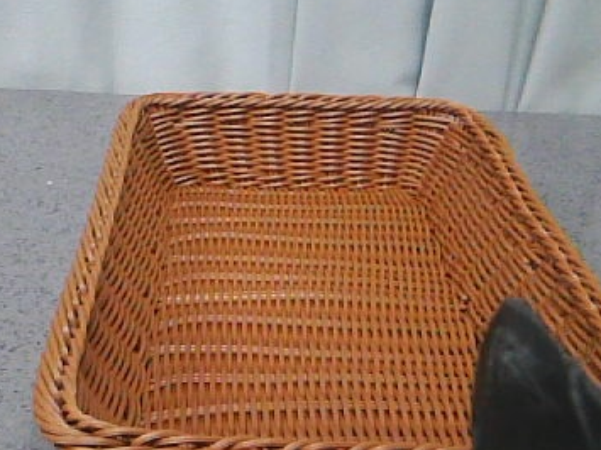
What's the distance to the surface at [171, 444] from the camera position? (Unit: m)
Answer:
Roughly 0.281 m.
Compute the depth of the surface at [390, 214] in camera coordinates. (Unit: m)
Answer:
Roughly 0.558 m.
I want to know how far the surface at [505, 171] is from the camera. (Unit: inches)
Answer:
Roughly 19.5 in.
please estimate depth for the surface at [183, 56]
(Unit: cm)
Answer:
Roughly 72.8 cm.
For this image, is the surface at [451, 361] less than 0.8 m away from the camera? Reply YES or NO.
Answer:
YES.
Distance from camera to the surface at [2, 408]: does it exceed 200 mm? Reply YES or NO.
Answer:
YES.
